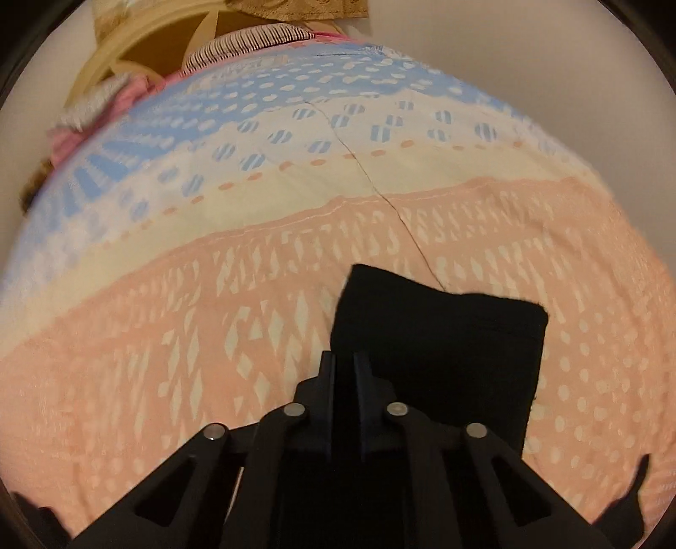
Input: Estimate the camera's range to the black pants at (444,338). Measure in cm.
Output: 12.2 centimetres
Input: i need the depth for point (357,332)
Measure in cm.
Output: 12.7 centimetres
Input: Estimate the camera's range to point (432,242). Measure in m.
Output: 0.152 metres
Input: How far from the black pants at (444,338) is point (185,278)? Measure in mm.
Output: 162 millimetres
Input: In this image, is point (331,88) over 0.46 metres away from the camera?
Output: no
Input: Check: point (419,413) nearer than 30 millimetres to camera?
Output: no
